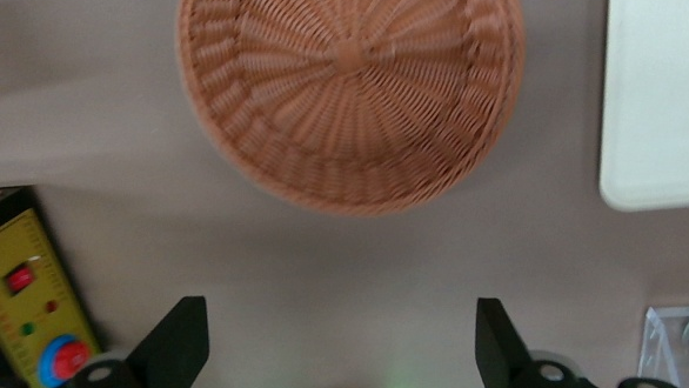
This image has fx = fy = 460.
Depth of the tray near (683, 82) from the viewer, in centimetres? 42 centimeters
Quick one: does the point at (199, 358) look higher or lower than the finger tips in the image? lower
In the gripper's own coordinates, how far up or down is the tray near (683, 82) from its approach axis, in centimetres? 8 centimeters up
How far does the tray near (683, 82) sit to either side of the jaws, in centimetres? 30 centimeters to the right
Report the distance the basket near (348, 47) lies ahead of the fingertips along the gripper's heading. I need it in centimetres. 28 centimeters
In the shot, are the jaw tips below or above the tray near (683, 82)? below
